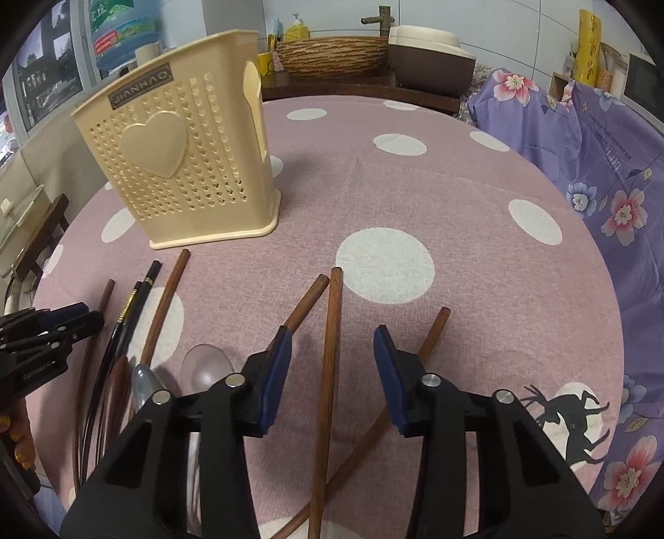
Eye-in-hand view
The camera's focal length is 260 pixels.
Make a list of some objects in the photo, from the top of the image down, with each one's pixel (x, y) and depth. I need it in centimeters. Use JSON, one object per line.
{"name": "yellow cup", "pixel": [266, 66], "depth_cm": 77.7}
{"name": "cream plastic utensil holder", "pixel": [181, 137], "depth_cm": 12.4}
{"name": "brown wooden chopstick", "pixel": [310, 298], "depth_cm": 15.8}
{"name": "brown wooden chopstick", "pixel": [163, 306], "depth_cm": 15.8}
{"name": "black chopstick", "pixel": [133, 317], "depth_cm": 15.2}
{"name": "brown wooden chopstick", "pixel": [332, 338], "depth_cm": 14.1}
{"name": "brown wooden chopstick", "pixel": [374, 435], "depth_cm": 10.9}

